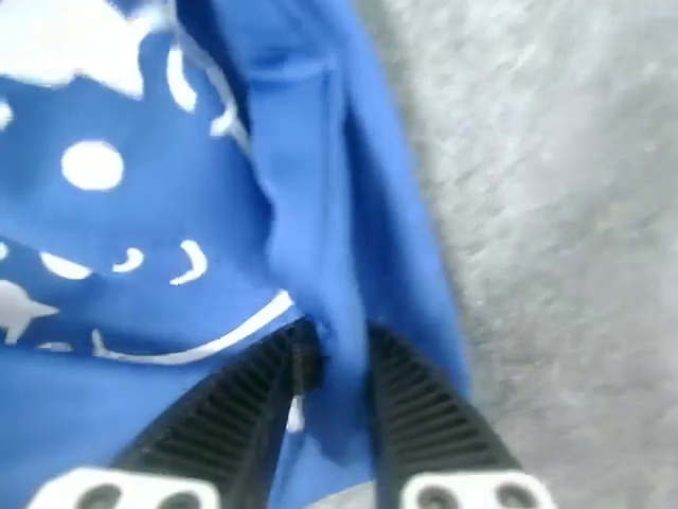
### What is the distance between the camera and pixel <577, 230>, in centimeters?
roughly 12.7 centimeters

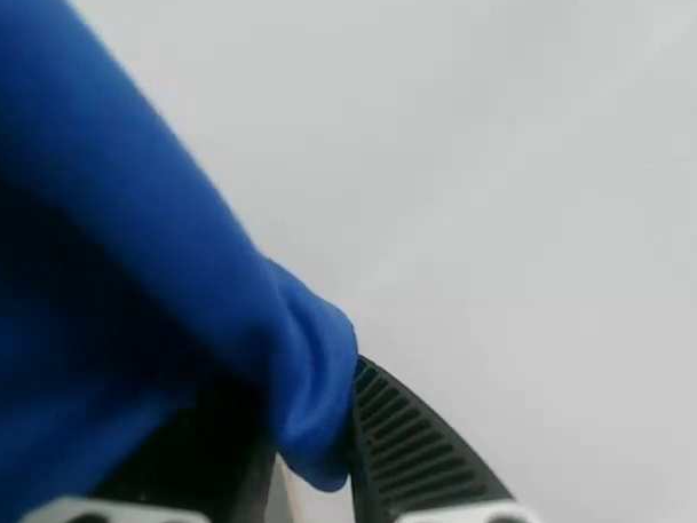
### What is the distance between the camera and pixel <498, 315>, in centimeters?
roughly 59.4 centimeters

